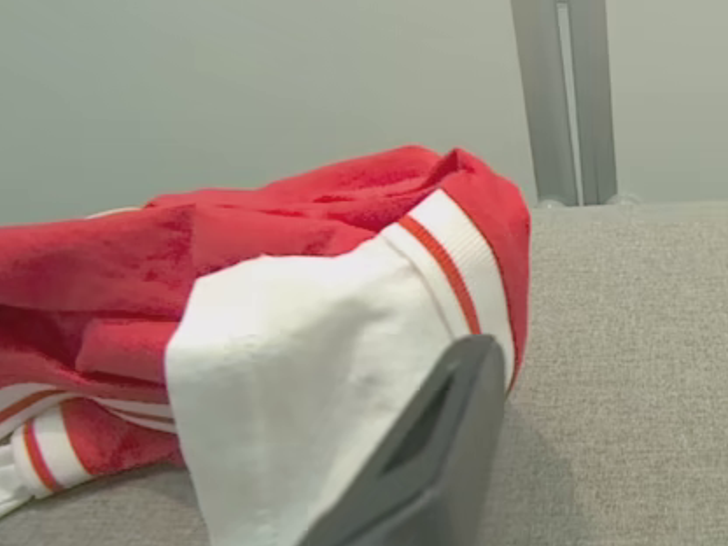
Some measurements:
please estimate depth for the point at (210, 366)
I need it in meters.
0.199 m
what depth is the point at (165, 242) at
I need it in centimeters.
27.1 cm
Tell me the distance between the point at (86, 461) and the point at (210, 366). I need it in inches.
5.3 in
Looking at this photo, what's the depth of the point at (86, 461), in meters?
0.316 m
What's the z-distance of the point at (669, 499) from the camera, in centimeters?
24.9 cm
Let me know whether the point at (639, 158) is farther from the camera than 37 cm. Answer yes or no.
yes
